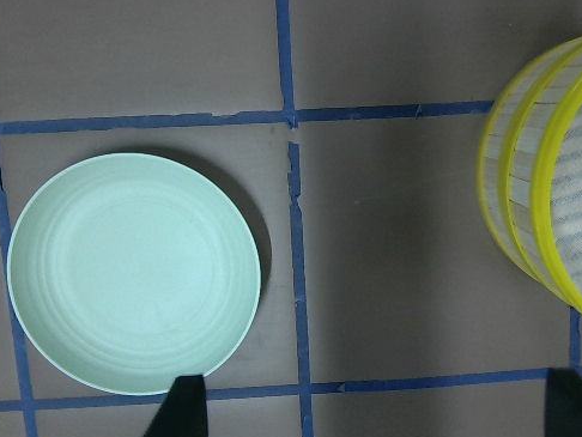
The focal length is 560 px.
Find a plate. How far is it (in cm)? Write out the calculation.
Position in the image: (132, 263)
Edges: (18, 319), (246, 226)
Apparent size = sqrt((246 - 18)^2 + (319 - 226)^2) = 246 px
Physical size: about 19.9 cm
Distance from the camera = focal length * physical size / apparent size = 560 * 19.9 / 246 = 45.3 cm
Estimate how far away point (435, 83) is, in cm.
45.8
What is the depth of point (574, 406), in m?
0.13
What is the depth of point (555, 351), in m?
0.50
